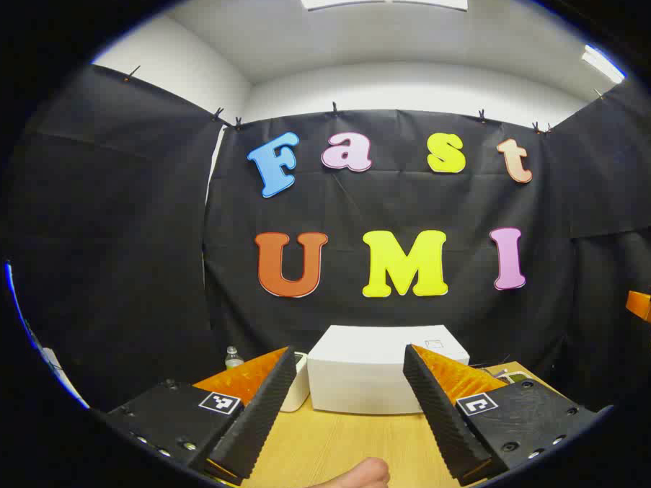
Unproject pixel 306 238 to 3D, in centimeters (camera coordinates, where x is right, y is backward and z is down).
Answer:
(-8.0, -93.3, -2.7)

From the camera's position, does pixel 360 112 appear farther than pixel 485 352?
Yes

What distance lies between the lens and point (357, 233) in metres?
0.904

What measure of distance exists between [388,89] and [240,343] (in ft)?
7.033

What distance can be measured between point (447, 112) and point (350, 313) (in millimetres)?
1196

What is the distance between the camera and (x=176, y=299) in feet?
2.639

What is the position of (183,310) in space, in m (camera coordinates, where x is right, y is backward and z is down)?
(-0.626, -0.825, 0.314)

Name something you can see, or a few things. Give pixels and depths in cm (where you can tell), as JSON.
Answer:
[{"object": "white microwave", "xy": [367, 370], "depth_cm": 45.9}, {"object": "wooden table", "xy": [345, 439]}]

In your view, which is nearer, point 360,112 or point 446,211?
point 446,211

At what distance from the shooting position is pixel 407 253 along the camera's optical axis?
33.65 inches

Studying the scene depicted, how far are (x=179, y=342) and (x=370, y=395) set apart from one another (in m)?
0.813

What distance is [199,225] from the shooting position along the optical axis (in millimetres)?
947

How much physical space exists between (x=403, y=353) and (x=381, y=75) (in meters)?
2.154

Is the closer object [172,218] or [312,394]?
[312,394]

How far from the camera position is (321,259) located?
2.987ft

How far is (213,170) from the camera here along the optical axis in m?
1.033

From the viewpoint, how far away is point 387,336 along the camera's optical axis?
633 mm

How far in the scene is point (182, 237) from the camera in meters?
0.863
